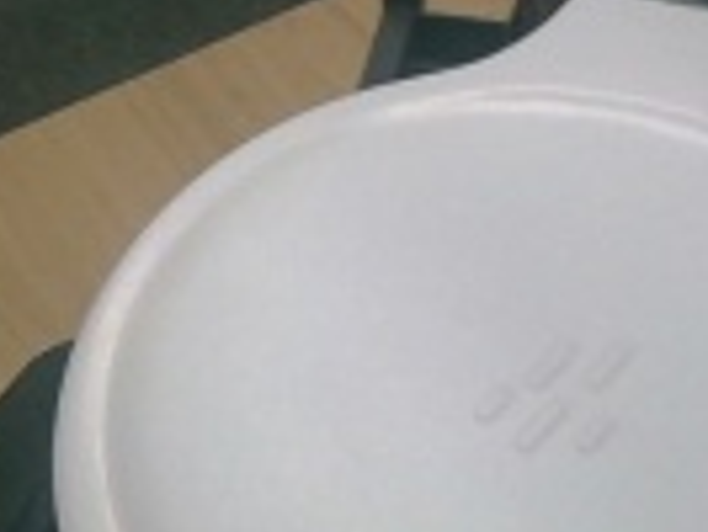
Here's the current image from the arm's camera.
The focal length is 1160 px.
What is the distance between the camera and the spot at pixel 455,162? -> It's 0.094m away.
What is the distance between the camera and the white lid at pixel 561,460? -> It's 0.077m away.
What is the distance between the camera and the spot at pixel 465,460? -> It's 0.077m away.
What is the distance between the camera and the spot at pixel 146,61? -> It's 1.540m away.
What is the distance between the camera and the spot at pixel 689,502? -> It's 0.075m away.
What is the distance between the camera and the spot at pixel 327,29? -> It's 0.658m away.
